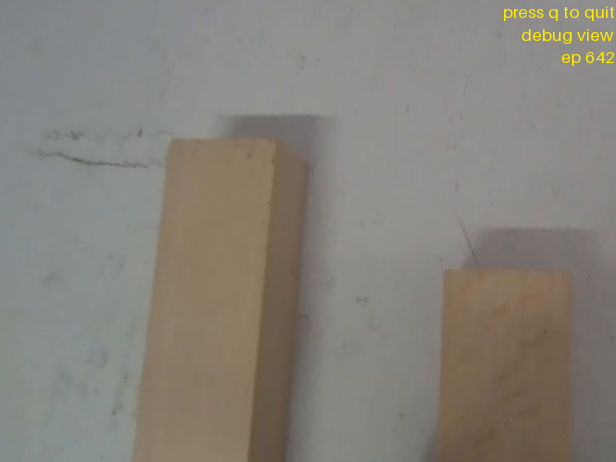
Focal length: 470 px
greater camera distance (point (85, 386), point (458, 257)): point (85, 386)
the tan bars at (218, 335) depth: 10.0 cm
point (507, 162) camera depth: 9.8 cm
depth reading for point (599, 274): 8.7 cm
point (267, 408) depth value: 10.0 cm
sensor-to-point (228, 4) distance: 13.2 cm
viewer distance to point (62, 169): 14.2 cm
